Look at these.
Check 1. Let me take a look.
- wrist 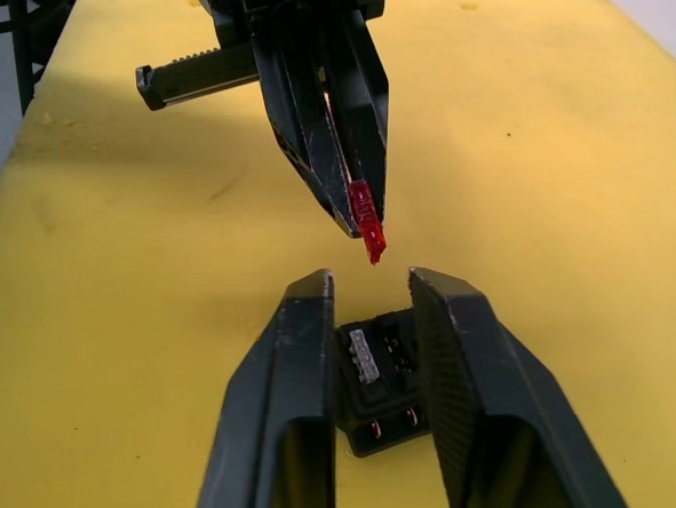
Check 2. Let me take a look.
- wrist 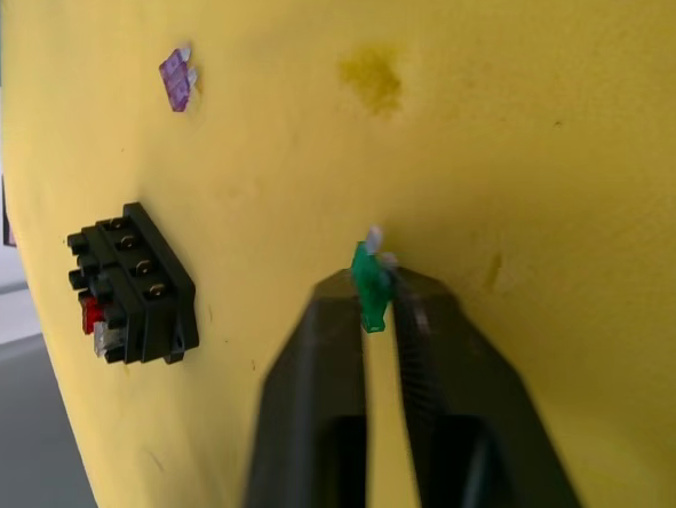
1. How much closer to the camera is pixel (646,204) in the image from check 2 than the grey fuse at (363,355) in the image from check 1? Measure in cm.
9.8 centimeters.
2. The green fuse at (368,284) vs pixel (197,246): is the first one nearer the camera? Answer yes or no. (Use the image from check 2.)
Yes.
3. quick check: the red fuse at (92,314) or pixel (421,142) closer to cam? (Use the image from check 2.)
Pixel (421,142).
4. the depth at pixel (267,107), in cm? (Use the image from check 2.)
12.5 centimeters.
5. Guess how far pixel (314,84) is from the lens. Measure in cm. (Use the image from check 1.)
13.2 centimeters.
